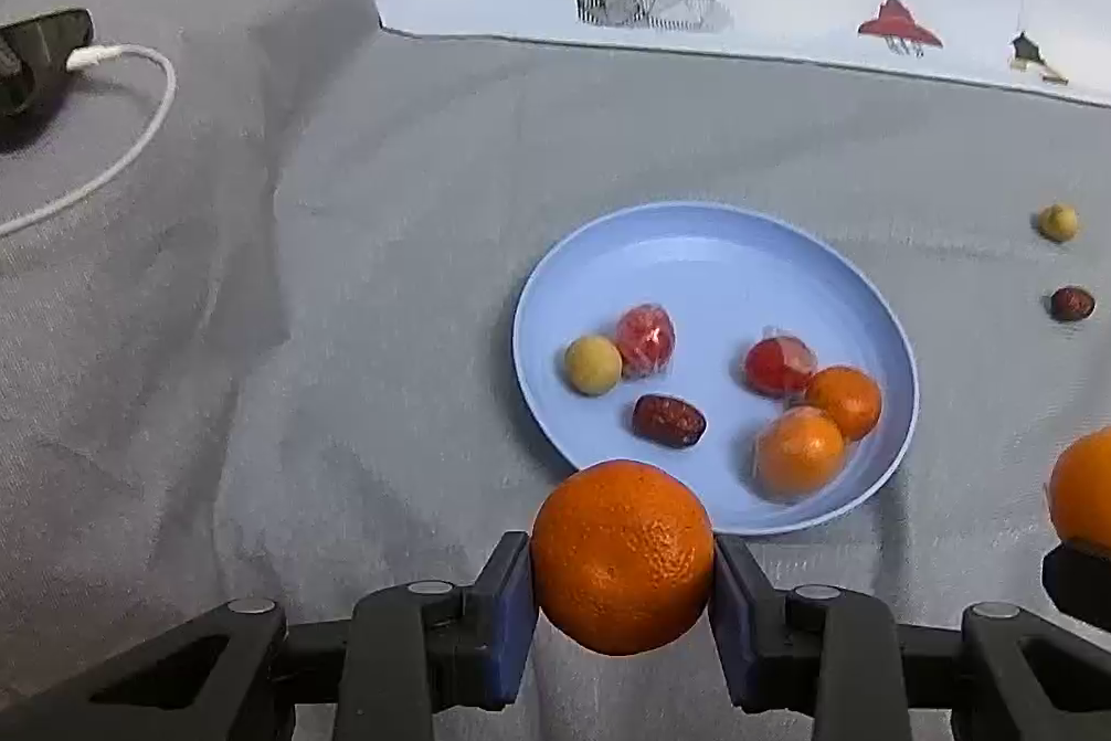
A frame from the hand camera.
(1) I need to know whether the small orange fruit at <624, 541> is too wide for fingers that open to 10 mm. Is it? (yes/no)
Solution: Yes.
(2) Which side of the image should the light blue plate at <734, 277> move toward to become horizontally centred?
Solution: left
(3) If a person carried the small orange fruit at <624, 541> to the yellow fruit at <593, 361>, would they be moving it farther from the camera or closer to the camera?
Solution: farther
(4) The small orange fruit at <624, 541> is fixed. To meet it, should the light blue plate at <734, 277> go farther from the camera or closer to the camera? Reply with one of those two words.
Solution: closer
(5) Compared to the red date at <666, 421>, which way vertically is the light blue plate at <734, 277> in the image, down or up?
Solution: up
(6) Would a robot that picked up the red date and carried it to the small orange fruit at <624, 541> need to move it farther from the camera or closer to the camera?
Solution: closer
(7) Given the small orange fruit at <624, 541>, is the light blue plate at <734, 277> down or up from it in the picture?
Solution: up
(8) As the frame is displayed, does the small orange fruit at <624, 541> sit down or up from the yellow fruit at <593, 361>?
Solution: down
